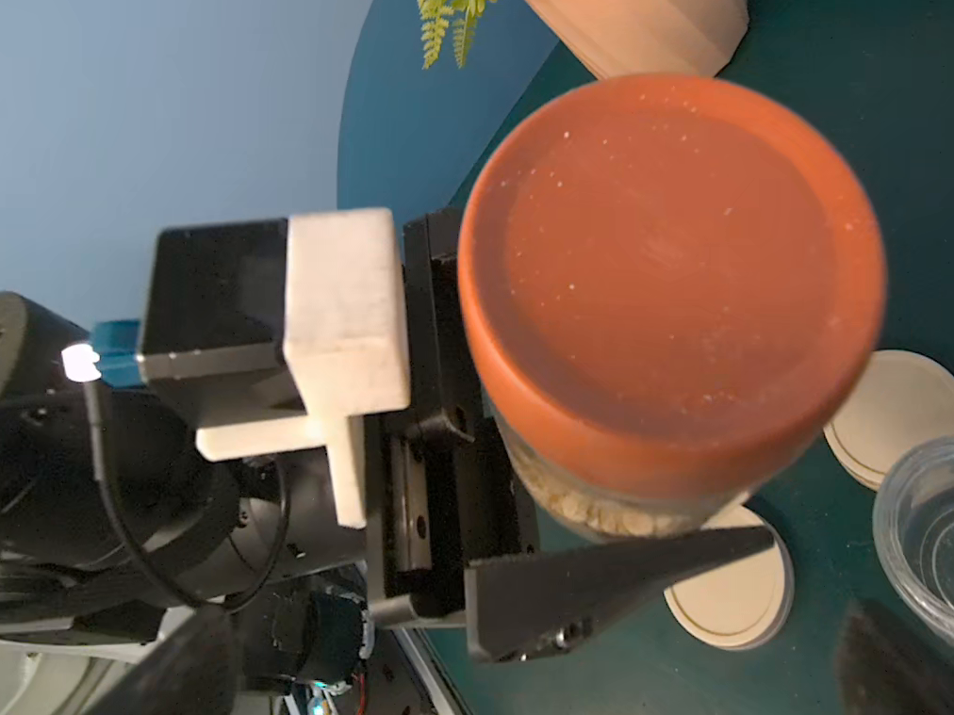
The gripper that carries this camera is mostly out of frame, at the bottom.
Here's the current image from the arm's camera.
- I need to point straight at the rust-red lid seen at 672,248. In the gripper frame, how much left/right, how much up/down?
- 0.9 in to the right / 1.9 in up
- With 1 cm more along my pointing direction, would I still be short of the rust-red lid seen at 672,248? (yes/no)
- yes
